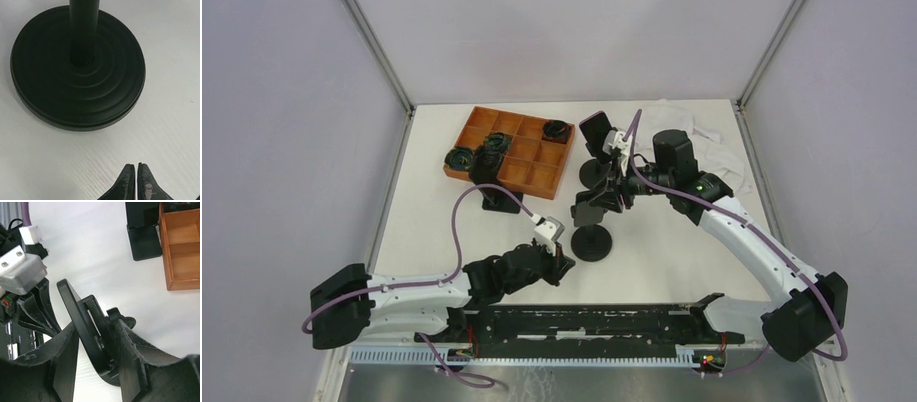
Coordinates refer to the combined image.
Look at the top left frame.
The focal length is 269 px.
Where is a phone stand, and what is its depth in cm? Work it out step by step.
Position in the image: (77, 68)
Opposite edges: (39, 14), (116, 121)
Size in pixels = √((116 − 39)² + (121 − 14)²) = 132 px
True size ≈ 11.3 cm
Depth = focal length × true size / size in pixels = 269 × 11.3 / 132 = 23.0 cm
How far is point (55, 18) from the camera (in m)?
0.231
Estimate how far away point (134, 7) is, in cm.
28.1
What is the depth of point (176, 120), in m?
0.272
